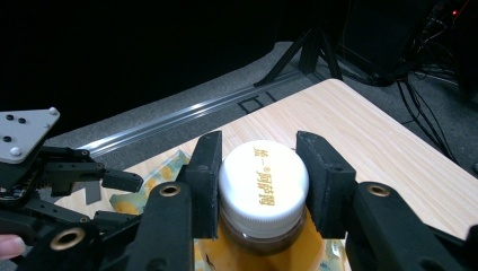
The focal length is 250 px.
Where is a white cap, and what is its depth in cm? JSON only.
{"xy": [263, 173], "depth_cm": 8.5}
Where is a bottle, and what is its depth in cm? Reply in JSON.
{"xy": [270, 239], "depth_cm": 8.0}
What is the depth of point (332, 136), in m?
0.45
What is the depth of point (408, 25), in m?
1.20
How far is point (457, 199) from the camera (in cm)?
37.1
